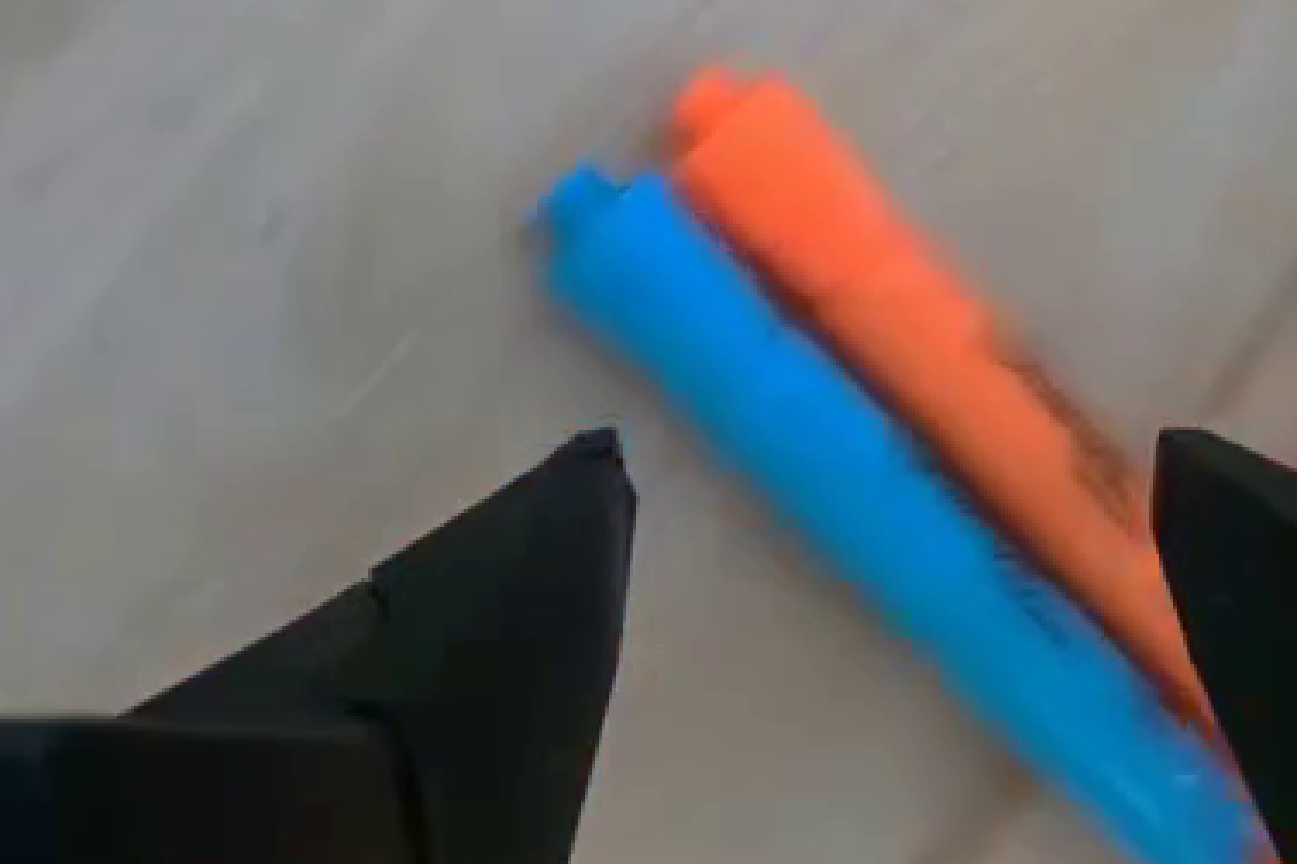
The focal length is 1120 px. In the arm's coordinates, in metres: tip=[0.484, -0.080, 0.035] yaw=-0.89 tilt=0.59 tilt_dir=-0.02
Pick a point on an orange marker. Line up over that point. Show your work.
Orange marker: pixel (768, 177)
Where the gripper would land: (802, 458)
Gap right in the picture ≈ -0.003 m
Gap up in the picture ≈ 0.032 m
Picture right, in the arm's axes = (cos(yaw), sin(yaw)) = (cos(-0.89), sin(-0.89)) = (0.629, -0.777)
Picture up, in the arm's axes = (-sin(yaw), cos(yaw)) = (0.777, 0.629)
Move = gap right · picture right + gap up · picture up = -0.003 · (0.629, -0.777) + 0.032 · (0.777, 0.629) = (0.023, 0.022) m
Target = tip + move = (0.484, -0.080) + (0.023, 0.022) = (0.507, -0.058) m
Distance to move = √(0.023² + 0.022²) = 0.032 m
Lined up already (within 0.02 m)? 0.032 ≥ 0.02, so no
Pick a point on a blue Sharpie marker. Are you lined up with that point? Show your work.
Blue Sharpie marker: pixel (641, 270)
Where the gripper would land: (802, 458)
Gap right in the picture ≈ -0.018 m
Gap up in the picture ≈ 0.021 m
Picture right, in the arm's axes = (cos(yaw), sin(yaw)) = (cos(-0.89), sin(-0.89)) = (0.629, -0.777)
Picture up, in the arm's axes = (-sin(yaw), cos(yaw)) = (0.777, 0.629)
Move = gap right · picture right + gap up · picture up = -0.018 · (0.629, -0.777) + 0.021 · (0.777, 0.629) = (0.005, 0.027) m
Target = tip + move = (0.484, -0.080) + (0.005, 0.027) = (0.489, -0.053) m
Distance to move = √(0.005² + 0.027²) = 0.027 m
Lined up (within 0.02 m)? 0.027 ≥ 0.02, so no
